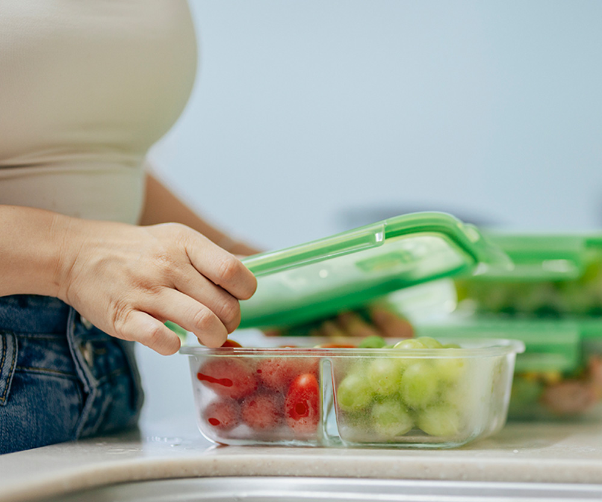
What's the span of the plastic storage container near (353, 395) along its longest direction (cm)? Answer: 18.4 centimeters
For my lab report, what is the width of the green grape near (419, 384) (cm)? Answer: 2.7 centimeters
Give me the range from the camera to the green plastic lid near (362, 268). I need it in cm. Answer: 63.6 centimeters
